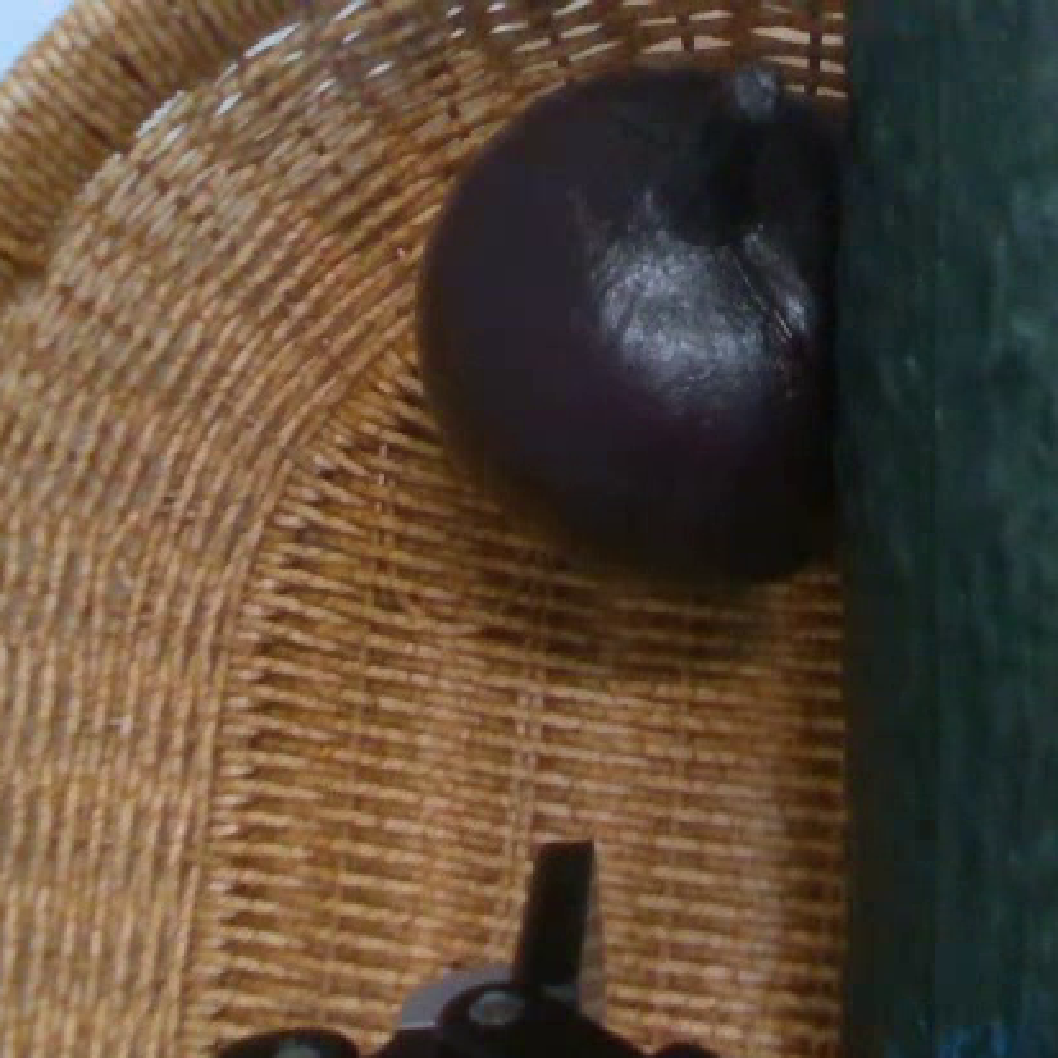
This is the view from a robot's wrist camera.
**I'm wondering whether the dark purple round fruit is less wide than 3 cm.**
Nope

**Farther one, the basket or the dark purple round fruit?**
The basket is more distant.

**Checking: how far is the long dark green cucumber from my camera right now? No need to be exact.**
Looks like 19 cm.

